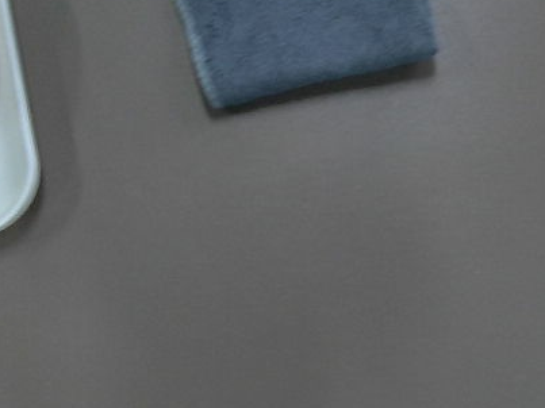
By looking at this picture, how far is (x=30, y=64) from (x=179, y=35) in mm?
83

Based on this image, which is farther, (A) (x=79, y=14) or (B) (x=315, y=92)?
(A) (x=79, y=14)

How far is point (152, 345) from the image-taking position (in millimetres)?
319

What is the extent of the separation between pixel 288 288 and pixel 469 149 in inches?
4.61

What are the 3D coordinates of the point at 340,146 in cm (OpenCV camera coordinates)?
(3.5, -3.0, 32.5)

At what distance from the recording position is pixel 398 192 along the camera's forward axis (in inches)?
12.46

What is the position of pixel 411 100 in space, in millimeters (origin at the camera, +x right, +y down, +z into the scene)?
(73, -54, 324)

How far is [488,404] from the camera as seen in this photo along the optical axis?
292mm

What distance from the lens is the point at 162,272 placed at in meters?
0.325

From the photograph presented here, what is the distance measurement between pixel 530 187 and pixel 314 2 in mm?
147

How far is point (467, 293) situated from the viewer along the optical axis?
30.3 cm

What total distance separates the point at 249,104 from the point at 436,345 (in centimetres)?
15.7

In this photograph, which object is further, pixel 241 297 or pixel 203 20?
pixel 203 20

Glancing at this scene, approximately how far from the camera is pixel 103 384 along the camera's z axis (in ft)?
1.045

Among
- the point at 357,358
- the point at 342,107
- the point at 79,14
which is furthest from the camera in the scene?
the point at 79,14

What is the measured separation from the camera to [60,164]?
1.124ft

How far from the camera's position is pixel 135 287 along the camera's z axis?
32.5 centimetres

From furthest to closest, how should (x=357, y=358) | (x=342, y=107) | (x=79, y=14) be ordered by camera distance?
(x=79, y=14) → (x=342, y=107) → (x=357, y=358)

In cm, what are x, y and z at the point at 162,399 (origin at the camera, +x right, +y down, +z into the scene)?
(-5.5, 9.8, 31.3)

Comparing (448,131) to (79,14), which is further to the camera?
(79,14)

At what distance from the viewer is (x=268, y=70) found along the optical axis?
32.6 centimetres

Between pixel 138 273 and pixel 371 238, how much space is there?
0.396 ft

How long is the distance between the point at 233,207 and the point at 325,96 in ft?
0.248
